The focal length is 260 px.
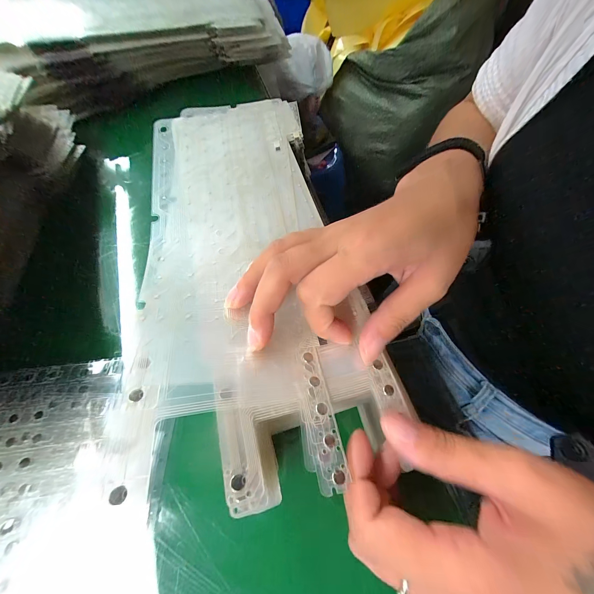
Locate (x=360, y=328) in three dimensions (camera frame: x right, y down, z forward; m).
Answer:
(0.039, 0.019, 0.160)

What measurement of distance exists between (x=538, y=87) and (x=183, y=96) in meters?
0.384

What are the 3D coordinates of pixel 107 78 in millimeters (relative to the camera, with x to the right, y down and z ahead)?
(-214, -247, 296)

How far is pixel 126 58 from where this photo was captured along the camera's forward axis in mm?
296

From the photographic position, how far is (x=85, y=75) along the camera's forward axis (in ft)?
0.929

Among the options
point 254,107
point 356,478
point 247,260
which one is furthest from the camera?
point 254,107

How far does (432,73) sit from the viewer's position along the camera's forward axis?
2.255 ft

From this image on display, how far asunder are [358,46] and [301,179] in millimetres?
795

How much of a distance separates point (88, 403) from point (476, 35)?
105.2 centimetres

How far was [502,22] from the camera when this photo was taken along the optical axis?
0.686m

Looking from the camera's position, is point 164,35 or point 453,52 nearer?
point 164,35

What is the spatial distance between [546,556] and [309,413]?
0.092m

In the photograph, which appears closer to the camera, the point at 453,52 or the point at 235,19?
the point at 235,19

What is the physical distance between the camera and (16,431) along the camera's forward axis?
0.162 meters

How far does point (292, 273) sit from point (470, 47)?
931 mm

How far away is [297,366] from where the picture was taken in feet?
0.473

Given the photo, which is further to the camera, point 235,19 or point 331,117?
point 331,117

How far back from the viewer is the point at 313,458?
11.5 cm

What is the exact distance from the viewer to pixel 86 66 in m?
0.279

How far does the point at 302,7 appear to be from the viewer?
0.712 meters

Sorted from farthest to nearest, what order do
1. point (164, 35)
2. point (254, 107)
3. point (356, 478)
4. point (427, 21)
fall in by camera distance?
1. point (427, 21)
2. point (164, 35)
3. point (254, 107)
4. point (356, 478)

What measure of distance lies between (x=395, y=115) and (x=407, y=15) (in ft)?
0.667

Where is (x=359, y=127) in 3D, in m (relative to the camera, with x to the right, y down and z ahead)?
(0.198, -0.533, 0.827)
